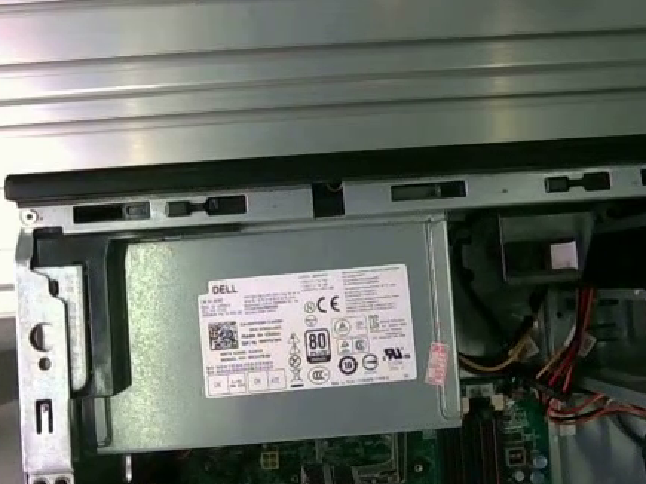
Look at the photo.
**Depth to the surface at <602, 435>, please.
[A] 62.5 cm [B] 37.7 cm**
B

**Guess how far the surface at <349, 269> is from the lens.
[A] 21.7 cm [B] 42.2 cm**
A

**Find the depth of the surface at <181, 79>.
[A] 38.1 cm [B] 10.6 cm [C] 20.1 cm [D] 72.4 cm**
A

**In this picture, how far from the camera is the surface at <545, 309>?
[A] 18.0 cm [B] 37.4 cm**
B

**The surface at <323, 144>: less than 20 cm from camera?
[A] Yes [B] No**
B

